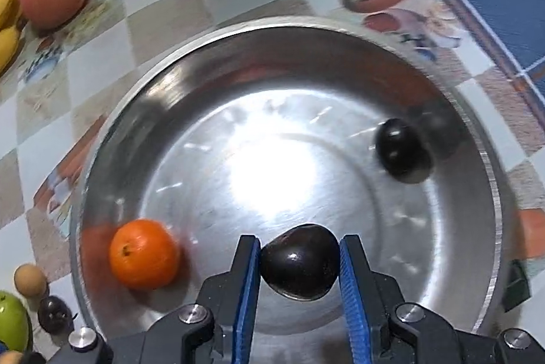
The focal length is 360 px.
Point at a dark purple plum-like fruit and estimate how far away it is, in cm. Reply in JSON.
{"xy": [300, 270], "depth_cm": 10.7}
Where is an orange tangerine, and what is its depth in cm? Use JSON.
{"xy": [144, 253], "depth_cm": 16.8}
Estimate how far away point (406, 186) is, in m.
0.191
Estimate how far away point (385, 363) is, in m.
0.066
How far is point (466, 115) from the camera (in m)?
0.167
